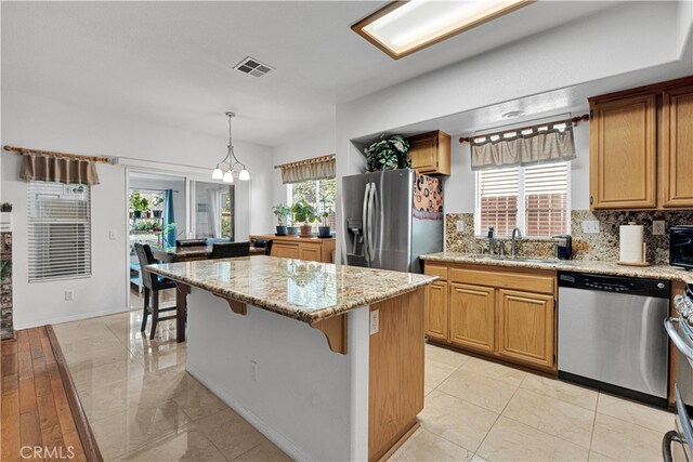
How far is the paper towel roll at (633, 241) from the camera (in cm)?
247.7
